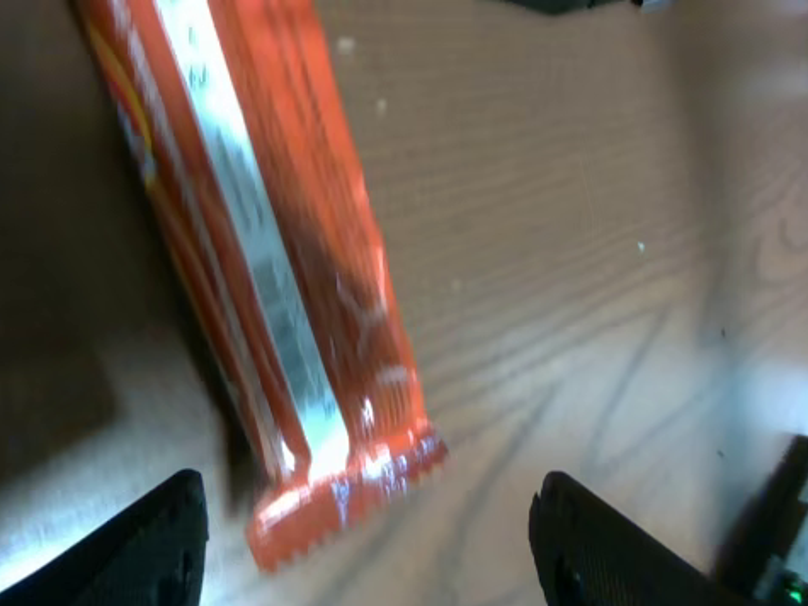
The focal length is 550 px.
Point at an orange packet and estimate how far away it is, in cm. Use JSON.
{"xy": [216, 68], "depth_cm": 9.8}
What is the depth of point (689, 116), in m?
0.292
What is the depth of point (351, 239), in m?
0.117
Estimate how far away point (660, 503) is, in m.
0.294
